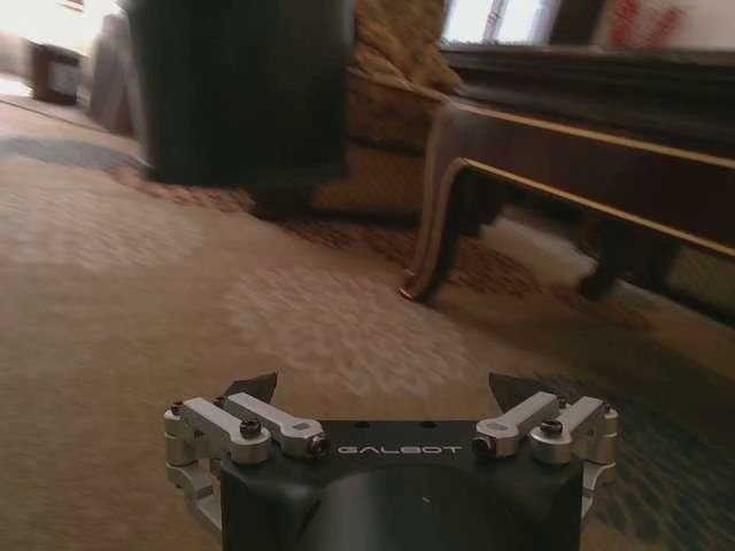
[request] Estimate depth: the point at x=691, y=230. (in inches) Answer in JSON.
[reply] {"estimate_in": 20.1}
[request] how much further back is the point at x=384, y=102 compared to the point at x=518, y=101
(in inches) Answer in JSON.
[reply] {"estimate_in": 19.2}
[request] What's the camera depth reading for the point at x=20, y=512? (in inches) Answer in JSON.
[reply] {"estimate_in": 14.0}
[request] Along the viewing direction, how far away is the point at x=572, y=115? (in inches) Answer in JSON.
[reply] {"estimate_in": 24.6}
